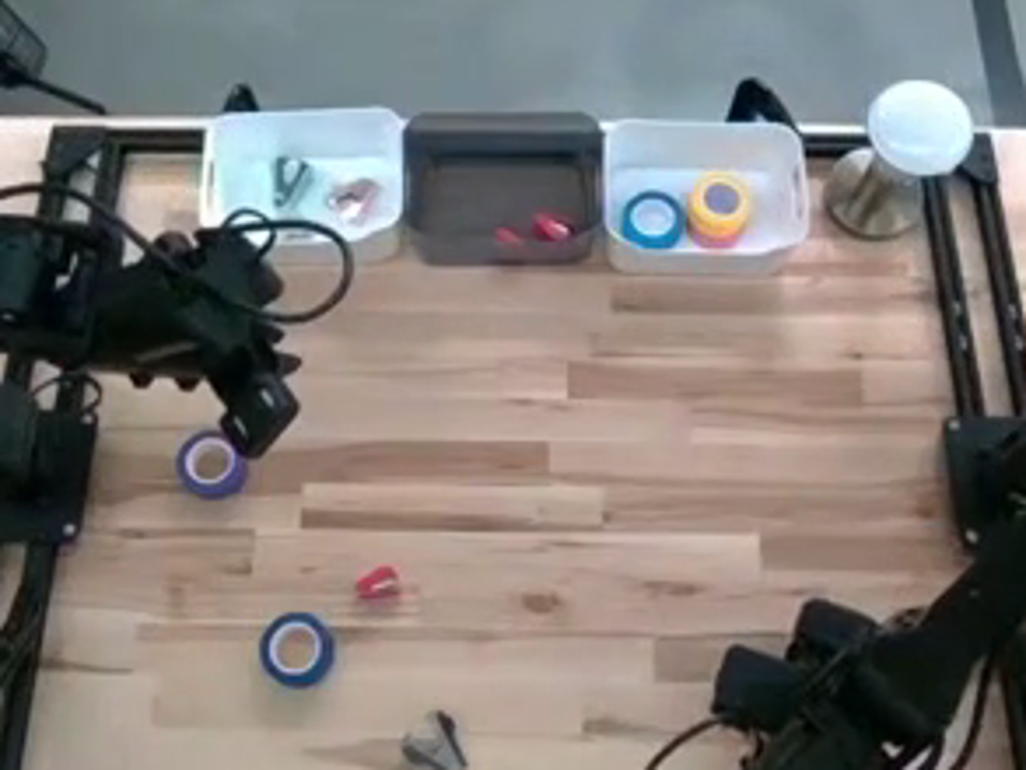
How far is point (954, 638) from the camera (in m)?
0.693
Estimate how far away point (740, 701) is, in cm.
85.1
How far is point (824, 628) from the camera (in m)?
0.902
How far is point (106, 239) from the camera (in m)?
0.674
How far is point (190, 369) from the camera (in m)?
0.755
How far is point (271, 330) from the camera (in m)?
0.856
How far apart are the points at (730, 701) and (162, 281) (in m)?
0.531
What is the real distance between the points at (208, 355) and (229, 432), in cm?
5.4
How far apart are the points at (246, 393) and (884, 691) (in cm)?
45.7
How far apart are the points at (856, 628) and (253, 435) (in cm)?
51.1
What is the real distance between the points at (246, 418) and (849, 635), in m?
0.514
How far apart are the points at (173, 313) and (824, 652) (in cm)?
58.9
